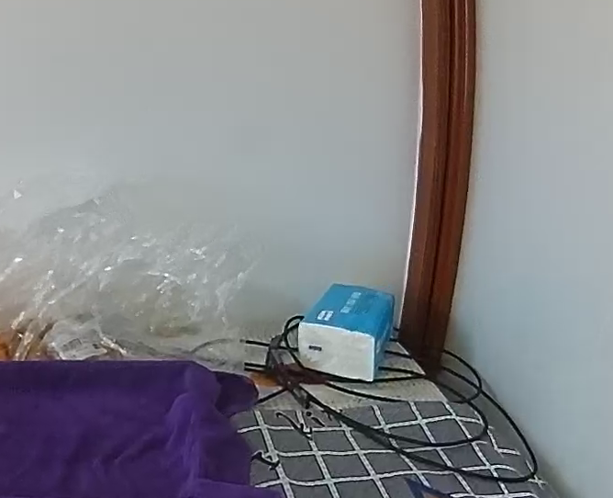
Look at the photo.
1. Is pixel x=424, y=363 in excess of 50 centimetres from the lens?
Yes.
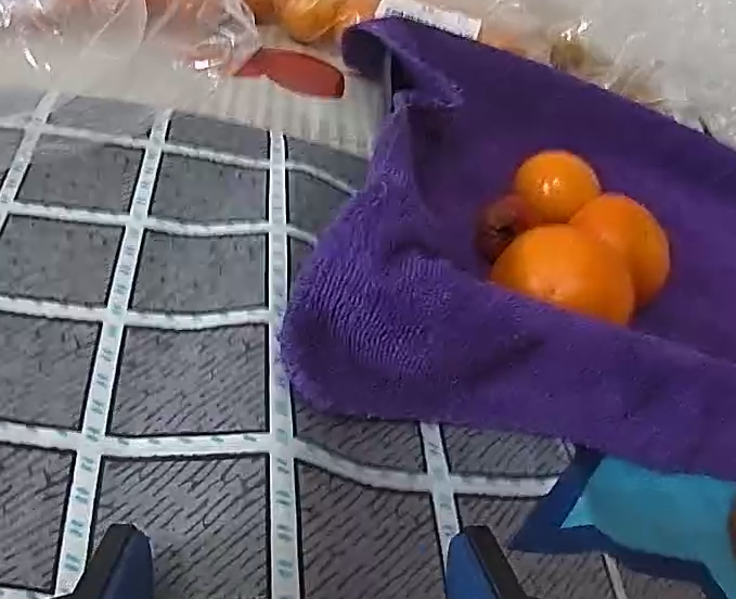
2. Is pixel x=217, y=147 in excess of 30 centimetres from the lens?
No.
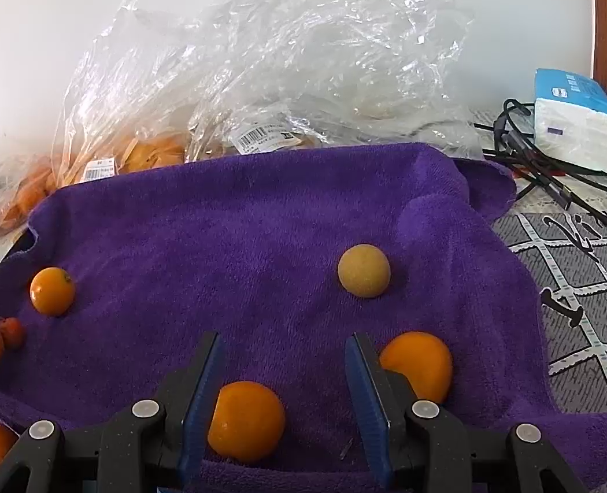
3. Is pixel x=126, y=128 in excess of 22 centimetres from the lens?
Yes.
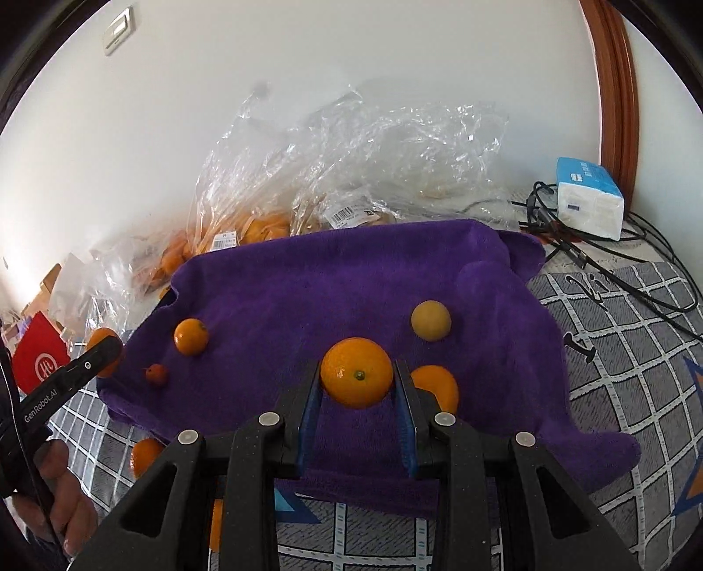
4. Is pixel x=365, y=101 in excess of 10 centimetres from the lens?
Yes.
